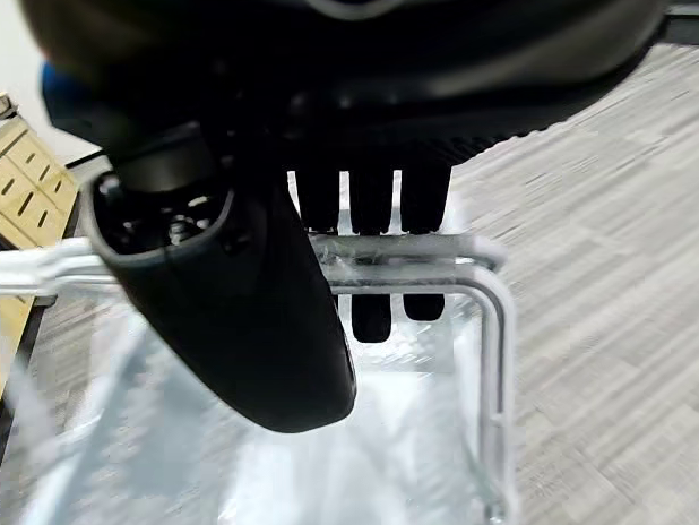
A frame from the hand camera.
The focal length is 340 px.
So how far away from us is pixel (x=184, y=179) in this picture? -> 5.8 cm.
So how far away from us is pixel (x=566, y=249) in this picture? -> 94.0 cm.
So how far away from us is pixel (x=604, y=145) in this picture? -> 126.7 cm.
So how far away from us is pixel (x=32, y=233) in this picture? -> 154.4 cm.
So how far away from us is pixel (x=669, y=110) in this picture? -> 132.7 cm.
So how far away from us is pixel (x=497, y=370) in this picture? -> 16.3 cm.
